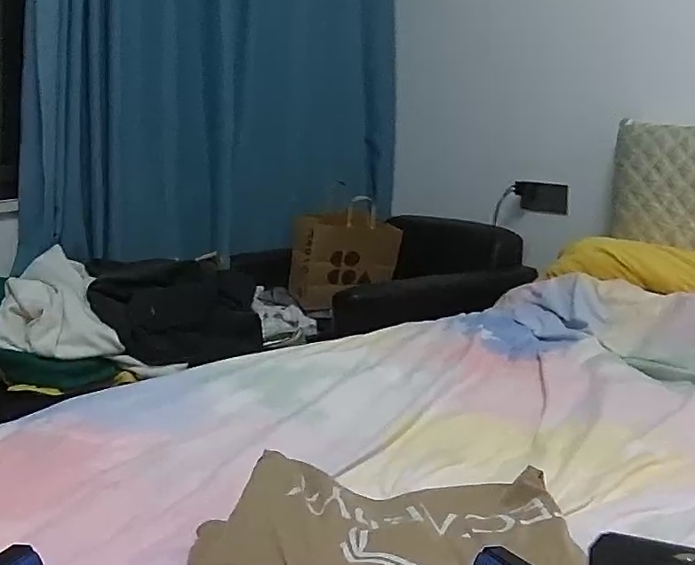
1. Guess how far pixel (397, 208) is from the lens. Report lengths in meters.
Approximately 2.55 m.
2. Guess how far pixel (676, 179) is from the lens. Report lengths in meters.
Approximately 1.56 m.
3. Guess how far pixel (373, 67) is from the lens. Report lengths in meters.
Approximately 2.41 m.
